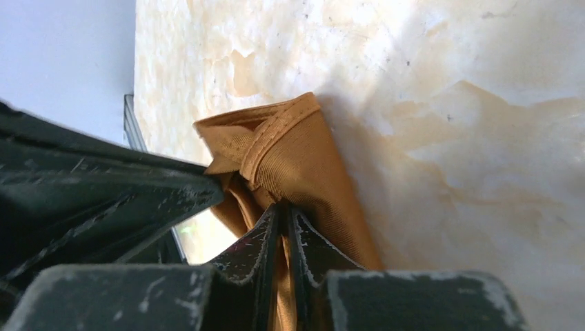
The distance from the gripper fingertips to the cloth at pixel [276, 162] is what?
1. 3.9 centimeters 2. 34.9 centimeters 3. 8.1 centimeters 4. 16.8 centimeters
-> 1
